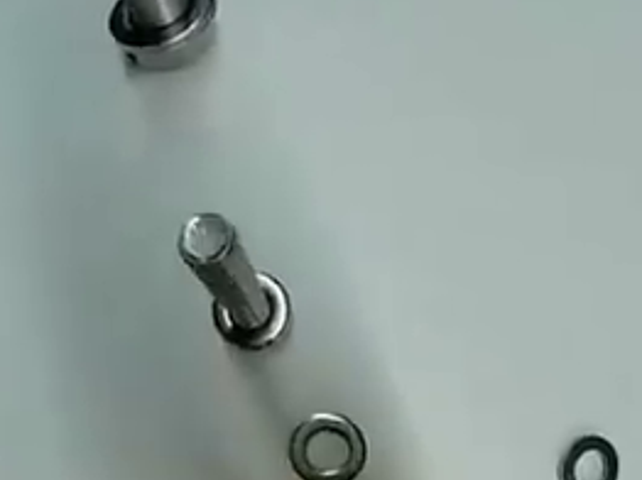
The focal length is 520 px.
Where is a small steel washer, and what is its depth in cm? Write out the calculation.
Position in the image: (324, 424)
Edges: (290, 451), (366, 451)
Size in pixels = 366 − 290 = 76 px
True size ≈ 2.0 cm
Distance = focal length × true size ÷ size in pixels = 520 × 2.0 ÷ 76 = 13.7 cm
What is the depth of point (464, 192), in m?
0.149
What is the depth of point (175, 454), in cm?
13.2
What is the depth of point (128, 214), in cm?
15.0
